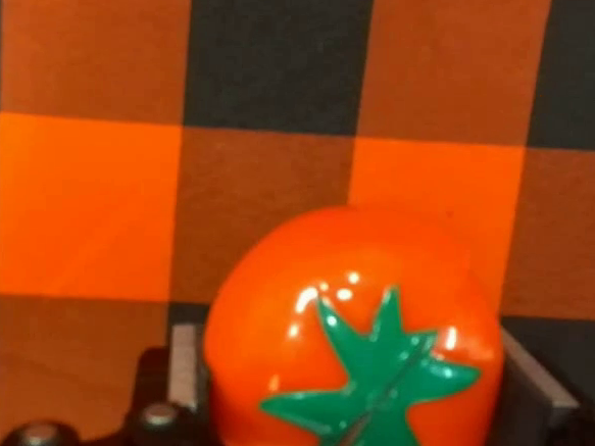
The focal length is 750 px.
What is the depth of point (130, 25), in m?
0.165
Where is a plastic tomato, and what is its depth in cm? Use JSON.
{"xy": [353, 332], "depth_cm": 13.6}
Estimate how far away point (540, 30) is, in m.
0.171
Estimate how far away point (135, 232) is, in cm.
17.3
